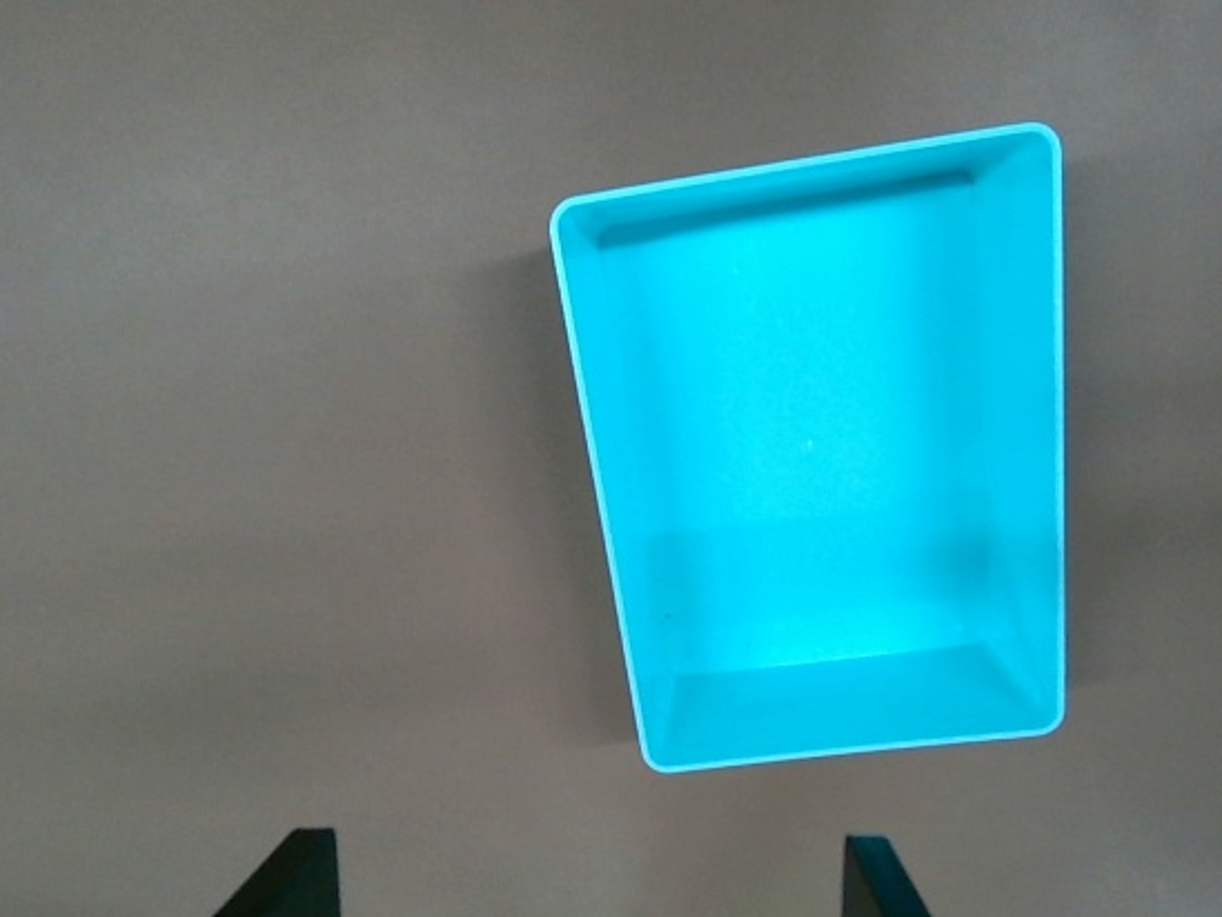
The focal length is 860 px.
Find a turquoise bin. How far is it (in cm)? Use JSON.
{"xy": [829, 444], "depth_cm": 53.8}
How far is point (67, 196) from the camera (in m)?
0.516
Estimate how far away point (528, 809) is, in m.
0.637
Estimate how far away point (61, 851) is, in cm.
67.2
